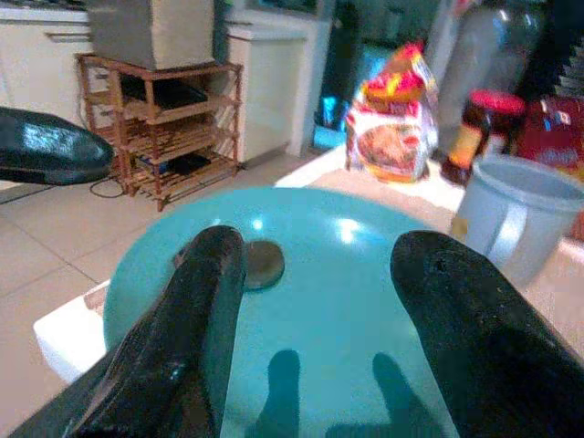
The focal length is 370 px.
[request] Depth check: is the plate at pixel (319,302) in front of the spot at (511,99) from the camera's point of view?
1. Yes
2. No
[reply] 1
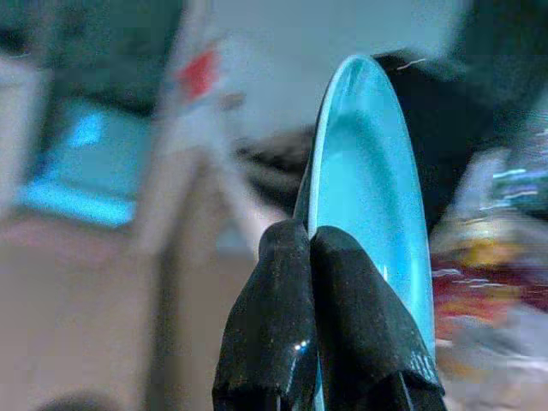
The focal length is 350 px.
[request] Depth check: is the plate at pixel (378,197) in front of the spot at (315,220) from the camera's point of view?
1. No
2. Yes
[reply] 1
